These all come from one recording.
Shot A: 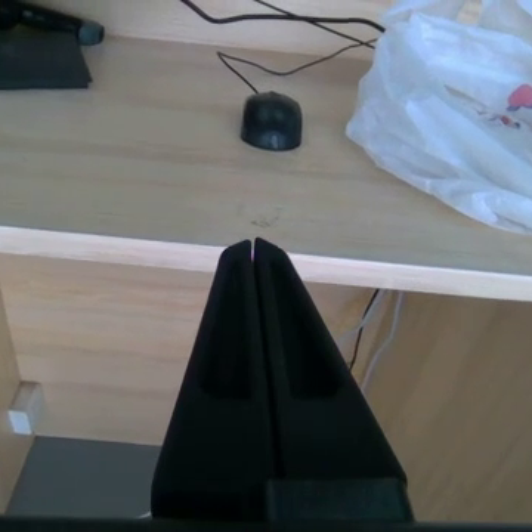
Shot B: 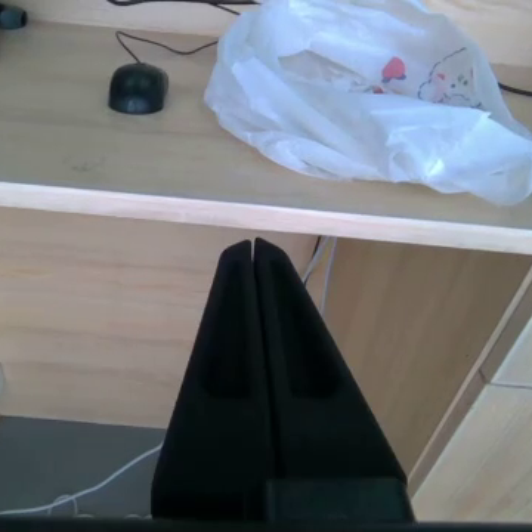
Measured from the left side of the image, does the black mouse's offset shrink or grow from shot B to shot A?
Grow.
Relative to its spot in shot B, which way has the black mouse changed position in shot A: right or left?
Right.
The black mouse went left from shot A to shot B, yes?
Yes.
